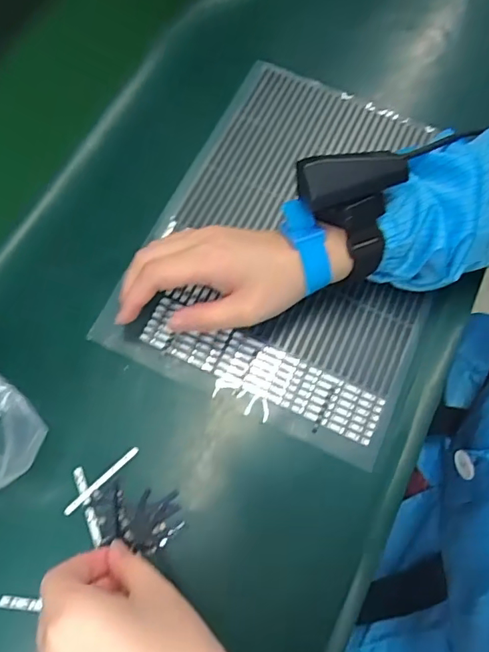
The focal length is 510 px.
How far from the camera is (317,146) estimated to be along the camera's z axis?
469 mm

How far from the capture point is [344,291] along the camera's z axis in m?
0.408

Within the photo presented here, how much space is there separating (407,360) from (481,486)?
0.102 meters

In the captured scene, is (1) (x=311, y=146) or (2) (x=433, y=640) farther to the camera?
(1) (x=311, y=146)

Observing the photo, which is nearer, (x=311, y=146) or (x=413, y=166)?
(x=413, y=166)

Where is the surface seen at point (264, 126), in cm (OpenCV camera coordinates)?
(1.9, -18.1, 46.6)

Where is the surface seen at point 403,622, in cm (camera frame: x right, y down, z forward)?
(13.5, 25.1, 43.3)

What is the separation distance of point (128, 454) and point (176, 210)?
7.89 inches

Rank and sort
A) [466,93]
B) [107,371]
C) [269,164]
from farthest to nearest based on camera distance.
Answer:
[466,93] → [269,164] → [107,371]

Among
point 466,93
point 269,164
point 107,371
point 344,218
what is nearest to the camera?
point 344,218

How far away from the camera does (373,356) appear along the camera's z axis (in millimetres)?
394

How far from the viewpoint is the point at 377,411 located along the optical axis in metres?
0.377

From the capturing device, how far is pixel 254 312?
1.146ft

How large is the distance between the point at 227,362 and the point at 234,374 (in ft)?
0.035

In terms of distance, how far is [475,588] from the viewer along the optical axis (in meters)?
0.320

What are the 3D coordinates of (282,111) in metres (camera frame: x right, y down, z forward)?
(0.035, -0.196, 0.469)

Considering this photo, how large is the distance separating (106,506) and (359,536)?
176 mm

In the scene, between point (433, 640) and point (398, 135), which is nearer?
point (433, 640)

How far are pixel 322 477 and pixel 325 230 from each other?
0.175 meters

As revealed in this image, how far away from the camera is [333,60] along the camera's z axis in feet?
2.269

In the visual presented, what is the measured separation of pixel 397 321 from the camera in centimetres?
40.5

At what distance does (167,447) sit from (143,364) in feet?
0.208

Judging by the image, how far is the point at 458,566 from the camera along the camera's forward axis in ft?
1.135
